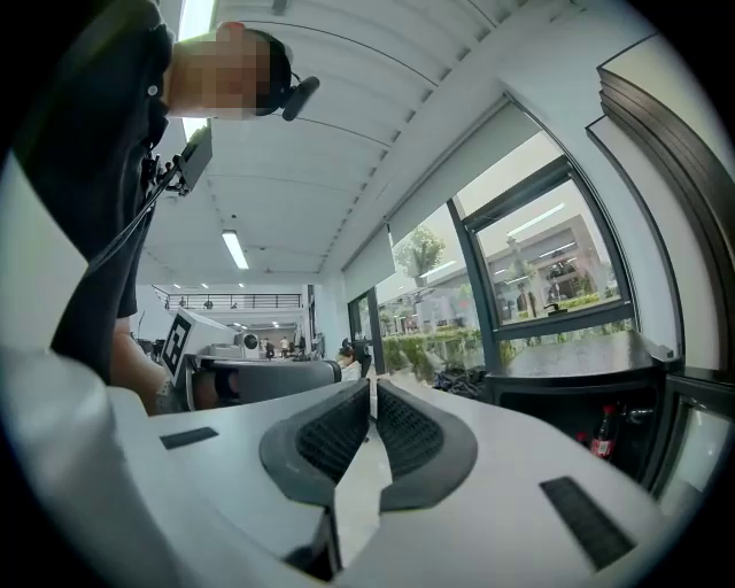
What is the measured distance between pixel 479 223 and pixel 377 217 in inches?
49.79

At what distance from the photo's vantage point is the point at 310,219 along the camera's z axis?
89.05 inches

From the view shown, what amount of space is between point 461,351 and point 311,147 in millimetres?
2229

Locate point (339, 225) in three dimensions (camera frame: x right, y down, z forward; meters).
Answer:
(-0.501, -1.047, 2.519)

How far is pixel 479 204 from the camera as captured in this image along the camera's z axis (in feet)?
3.579

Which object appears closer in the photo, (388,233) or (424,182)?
(424,182)

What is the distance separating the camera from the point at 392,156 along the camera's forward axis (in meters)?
1.402

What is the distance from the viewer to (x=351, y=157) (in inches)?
56.82

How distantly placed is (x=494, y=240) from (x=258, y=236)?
117.30 inches

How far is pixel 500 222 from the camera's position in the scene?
0.982 metres

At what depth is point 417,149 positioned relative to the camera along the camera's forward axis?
119.5cm

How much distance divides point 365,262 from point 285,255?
166.7 centimetres

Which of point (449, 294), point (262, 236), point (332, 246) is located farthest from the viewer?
point (332, 246)

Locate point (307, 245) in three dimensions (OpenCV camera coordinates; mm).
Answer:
(-1144, -861, 2880)

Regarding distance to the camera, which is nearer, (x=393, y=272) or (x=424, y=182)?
(x=424, y=182)

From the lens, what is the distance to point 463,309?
4.195 feet

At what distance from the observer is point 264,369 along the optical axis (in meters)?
0.106
